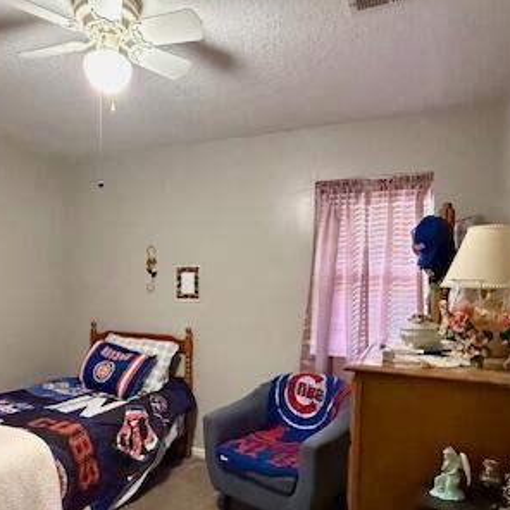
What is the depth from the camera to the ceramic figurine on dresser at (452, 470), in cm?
114.2
